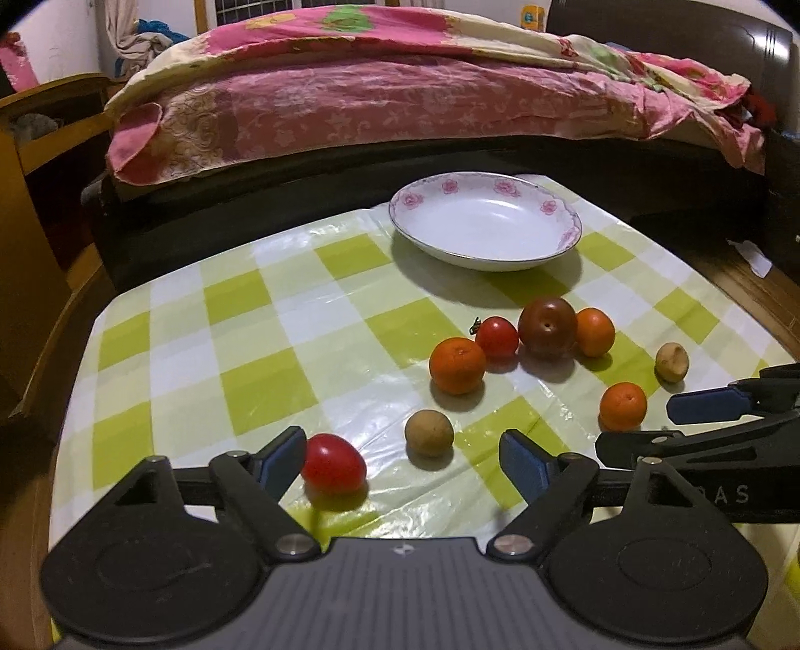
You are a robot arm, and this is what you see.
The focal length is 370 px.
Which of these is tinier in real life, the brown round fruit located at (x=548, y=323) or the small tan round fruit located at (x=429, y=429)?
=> The small tan round fruit
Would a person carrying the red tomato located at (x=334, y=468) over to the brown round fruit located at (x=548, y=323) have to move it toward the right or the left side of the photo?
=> Right
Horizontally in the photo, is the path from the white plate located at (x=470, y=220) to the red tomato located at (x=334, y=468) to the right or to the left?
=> Left
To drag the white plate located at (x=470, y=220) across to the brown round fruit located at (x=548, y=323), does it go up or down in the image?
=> Down
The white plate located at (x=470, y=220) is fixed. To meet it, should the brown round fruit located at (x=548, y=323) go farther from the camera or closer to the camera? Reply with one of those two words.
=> Farther
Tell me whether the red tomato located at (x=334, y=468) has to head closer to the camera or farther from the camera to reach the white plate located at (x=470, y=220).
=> Farther
